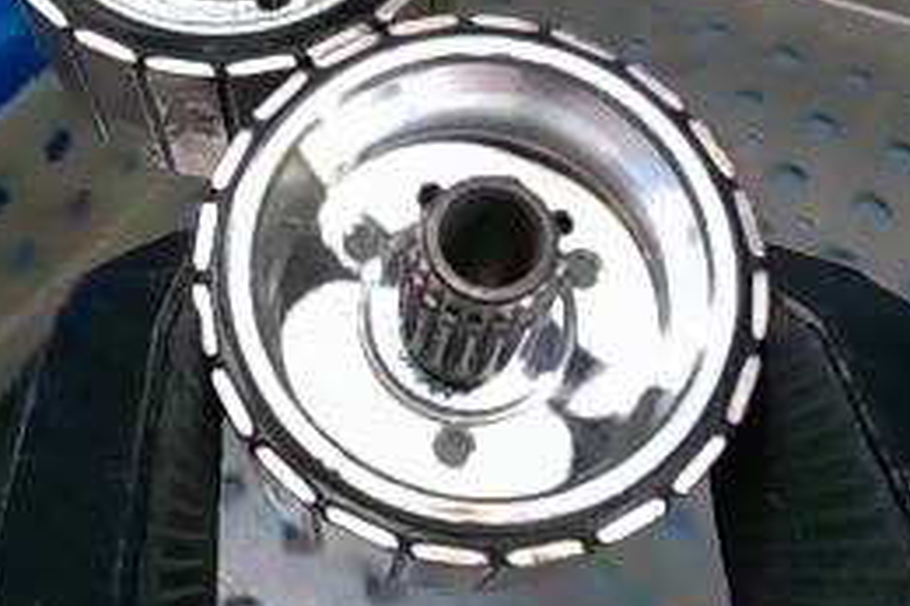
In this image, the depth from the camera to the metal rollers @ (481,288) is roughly 7.6 cm.
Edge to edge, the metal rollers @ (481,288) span 3.4 cm.
